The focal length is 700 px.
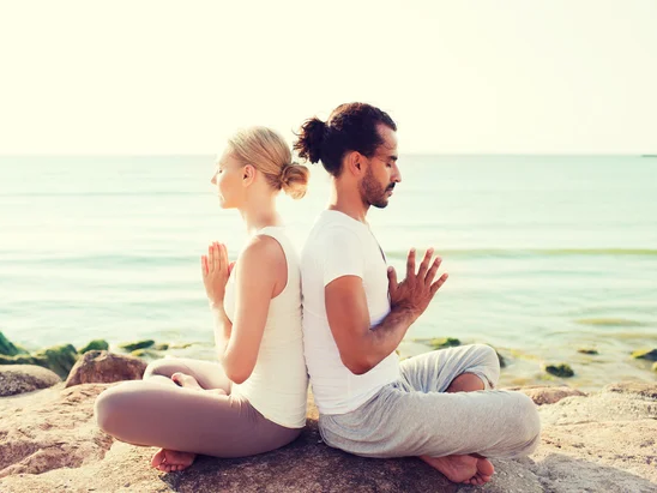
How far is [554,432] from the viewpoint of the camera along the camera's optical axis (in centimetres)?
498

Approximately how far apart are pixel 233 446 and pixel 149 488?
47 cm

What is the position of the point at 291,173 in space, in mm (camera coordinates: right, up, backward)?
(-193, 385, -3664)

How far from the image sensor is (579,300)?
14550 millimetres

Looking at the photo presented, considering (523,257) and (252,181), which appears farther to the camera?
(523,257)

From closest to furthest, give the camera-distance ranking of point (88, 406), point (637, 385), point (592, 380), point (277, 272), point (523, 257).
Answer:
point (277, 272) < point (88, 406) < point (637, 385) < point (592, 380) < point (523, 257)

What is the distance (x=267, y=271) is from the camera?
3402 millimetres

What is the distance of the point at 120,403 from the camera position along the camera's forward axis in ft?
11.6

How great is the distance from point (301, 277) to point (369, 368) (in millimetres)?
579

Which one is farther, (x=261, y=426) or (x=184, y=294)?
(x=184, y=294)

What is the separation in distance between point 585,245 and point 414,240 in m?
5.72

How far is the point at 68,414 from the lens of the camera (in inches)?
205

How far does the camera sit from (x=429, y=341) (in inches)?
437

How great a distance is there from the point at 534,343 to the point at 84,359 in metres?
7.02

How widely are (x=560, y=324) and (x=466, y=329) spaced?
170 cm

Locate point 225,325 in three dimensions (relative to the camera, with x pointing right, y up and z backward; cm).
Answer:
(-54, -42, -365)

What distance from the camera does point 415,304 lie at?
3.54 meters

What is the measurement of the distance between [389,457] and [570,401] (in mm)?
3285

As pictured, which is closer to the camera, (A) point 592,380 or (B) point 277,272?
(B) point 277,272

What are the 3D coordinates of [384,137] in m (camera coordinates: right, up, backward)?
(0.28, 0.54, -3.47)

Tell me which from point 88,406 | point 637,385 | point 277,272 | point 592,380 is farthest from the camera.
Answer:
point 592,380

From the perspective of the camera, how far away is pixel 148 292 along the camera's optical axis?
15337 millimetres

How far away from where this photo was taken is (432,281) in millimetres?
3617
